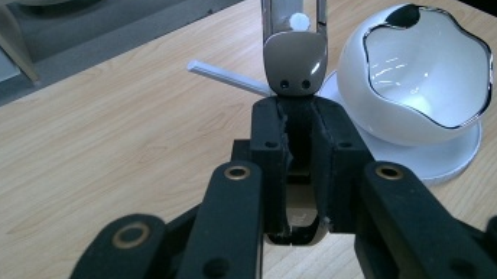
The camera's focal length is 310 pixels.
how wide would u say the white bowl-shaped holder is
13.7 cm
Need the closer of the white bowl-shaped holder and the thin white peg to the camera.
the thin white peg
